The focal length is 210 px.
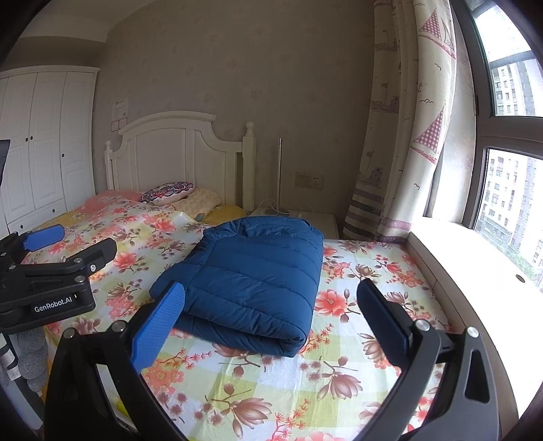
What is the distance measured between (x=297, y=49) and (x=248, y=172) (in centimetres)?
89.4

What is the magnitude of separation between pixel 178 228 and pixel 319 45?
131.1cm

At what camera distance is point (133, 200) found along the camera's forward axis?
1.248 meters

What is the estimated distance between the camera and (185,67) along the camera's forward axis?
113.7 centimetres

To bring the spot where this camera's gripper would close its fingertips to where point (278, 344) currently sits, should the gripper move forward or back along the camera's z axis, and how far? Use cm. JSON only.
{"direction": "forward", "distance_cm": 12.0}

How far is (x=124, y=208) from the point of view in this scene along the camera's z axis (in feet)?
2.176

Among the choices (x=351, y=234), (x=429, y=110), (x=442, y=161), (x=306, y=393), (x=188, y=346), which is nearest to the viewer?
(x=306, y=393)

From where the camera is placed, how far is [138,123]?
1.327 m

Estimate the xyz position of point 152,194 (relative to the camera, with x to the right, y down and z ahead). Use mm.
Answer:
(-709, -168, 1097)

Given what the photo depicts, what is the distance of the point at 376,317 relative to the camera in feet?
0.272

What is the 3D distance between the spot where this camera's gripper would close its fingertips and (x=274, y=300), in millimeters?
152

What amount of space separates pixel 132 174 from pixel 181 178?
586 mm

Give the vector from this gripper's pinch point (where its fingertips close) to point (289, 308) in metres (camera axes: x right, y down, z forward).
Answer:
(0.022, 0.076, 0.129)

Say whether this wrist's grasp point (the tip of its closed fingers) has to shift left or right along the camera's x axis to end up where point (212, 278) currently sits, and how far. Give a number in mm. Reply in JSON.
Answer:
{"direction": "left", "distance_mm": 87}

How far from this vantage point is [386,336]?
0.071 m

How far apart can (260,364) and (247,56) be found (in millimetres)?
1528

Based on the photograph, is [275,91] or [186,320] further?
[275,91]

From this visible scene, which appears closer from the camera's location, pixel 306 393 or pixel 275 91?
pixel 306 393

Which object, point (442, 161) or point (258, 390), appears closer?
point (258, 390)

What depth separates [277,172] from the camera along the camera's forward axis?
1.290m

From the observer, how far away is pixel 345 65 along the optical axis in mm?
949

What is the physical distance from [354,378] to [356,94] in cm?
132.9

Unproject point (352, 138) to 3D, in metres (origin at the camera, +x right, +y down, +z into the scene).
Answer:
(0.488, -0.509, 1.122)

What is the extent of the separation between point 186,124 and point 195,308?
137.8 cm

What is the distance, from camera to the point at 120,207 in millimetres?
674

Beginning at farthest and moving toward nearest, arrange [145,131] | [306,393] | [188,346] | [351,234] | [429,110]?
1. [145,131]
2. [351,234]
3. [429,110]
4. [188,346]
5. [306,393]

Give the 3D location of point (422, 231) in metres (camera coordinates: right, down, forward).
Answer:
(0.506, 0.027, 0.571)
